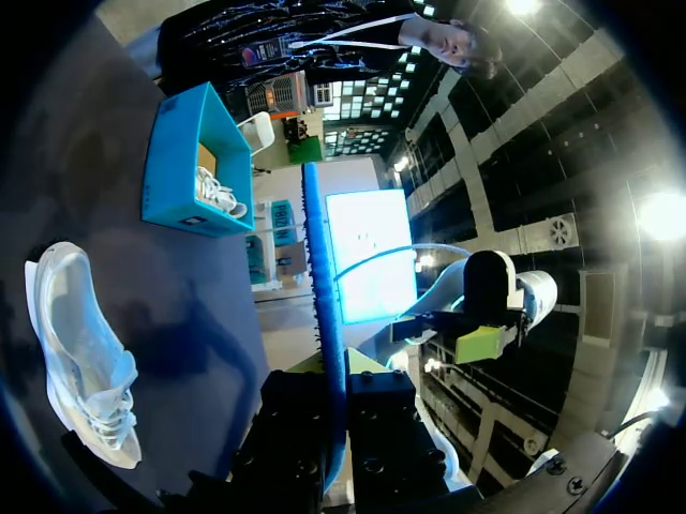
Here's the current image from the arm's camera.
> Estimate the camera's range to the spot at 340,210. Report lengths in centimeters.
175.0
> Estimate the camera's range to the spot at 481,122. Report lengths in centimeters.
357.8
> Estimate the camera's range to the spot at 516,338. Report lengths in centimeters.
17.4
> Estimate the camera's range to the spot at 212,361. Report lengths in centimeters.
50.4
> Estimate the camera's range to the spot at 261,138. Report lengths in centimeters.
186.9
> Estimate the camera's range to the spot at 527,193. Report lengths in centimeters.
303.4
